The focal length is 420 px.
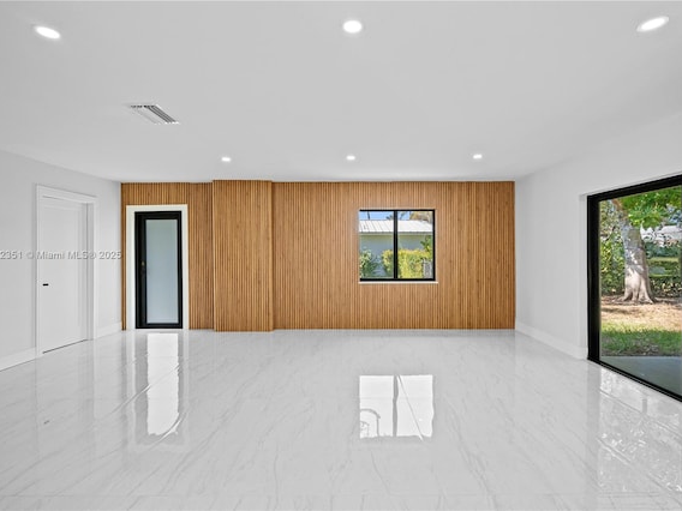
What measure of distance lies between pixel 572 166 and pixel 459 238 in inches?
86.9

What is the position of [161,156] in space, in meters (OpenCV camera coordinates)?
(-2.23, -1.23, 5.24)

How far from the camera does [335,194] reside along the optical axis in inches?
277

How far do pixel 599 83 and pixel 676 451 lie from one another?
2.57 m

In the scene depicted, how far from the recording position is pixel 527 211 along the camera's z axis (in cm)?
651

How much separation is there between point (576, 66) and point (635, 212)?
2.42 meters

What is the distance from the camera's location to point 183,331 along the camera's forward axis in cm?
705

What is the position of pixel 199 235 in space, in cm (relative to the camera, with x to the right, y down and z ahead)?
(-241, -34, 718)

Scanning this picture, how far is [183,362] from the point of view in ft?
16.7

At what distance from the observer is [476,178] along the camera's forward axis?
6663 mm

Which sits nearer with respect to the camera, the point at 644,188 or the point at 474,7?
the point at 474,7

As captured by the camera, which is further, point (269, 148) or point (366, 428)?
point (269, 148)

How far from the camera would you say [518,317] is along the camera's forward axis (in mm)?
6908

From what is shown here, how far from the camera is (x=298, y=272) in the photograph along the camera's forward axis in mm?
7068

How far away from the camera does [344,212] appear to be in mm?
7036

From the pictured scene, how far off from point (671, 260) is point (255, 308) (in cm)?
551

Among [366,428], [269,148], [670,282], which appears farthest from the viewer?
[269,148]

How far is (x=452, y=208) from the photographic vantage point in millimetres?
7023

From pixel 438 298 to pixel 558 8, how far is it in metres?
5.38

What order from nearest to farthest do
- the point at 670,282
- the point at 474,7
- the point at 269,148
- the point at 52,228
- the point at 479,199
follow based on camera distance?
the point at 474,7 < the point at 670,282 < the point at 269,148 < the point at 52,228 < the point at 479,199

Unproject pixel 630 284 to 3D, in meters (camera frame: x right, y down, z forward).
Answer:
(3.12, 0.32, 4.40)

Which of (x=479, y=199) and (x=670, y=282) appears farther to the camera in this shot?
(x=479, y=199)

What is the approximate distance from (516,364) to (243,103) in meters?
4.07
